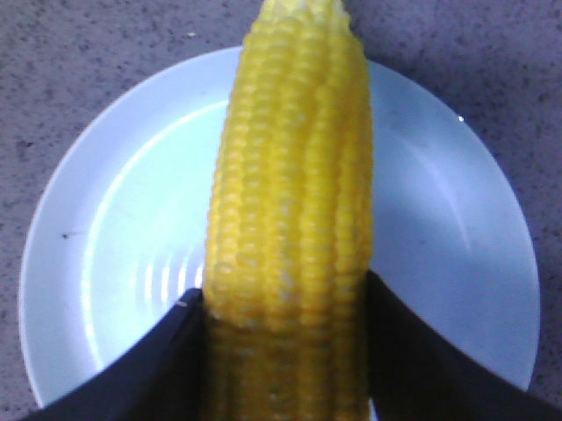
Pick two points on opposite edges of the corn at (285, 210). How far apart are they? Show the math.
Physical size ~ 4.0 cm
Edges: (209, 210), (369, 211)
Size in pixels = sqrt((369 - 209)**2 + (211 - 210)**2) = 160 px
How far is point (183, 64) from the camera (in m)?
0.16
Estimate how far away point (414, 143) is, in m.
0.16
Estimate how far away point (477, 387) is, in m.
0.07
